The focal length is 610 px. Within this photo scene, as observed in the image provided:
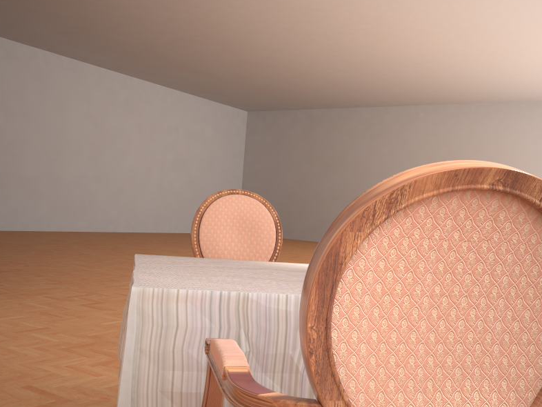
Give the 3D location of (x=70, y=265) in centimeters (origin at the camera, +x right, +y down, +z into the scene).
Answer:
(-243, 76, 734)

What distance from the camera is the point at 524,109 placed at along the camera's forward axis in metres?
15.4

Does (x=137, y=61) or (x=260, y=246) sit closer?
(x=260, y=246)

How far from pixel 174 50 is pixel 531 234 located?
40.9 ft

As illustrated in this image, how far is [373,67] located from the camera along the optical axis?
1298cm

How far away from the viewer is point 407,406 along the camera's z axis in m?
0.78

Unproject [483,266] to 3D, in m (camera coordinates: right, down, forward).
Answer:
(0.27, 0.08, 0.78)

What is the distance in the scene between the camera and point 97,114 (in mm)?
14753

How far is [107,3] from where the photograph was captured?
990 cm

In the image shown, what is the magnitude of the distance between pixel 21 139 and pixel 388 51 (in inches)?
309

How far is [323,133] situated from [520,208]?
17838 mm

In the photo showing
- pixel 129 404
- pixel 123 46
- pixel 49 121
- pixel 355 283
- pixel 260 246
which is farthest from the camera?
pixel 49 121

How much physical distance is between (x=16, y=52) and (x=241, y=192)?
11.9 m

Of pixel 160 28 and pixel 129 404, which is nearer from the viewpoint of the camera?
pixel 129 404

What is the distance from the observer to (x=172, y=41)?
1191cm

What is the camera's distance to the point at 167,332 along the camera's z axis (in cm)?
123

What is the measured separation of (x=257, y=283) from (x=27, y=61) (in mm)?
13139

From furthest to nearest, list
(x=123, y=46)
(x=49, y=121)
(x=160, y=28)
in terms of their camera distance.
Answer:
(x=49, y=121), (x=123, y=46), (x=160, y=28)

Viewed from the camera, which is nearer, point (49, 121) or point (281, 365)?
point (281, 365)

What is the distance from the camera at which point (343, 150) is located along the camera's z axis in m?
18.0

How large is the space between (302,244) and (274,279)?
14.7 m

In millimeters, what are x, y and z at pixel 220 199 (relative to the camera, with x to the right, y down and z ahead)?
(-212, -16, 2542)

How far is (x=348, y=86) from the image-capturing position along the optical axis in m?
15.0
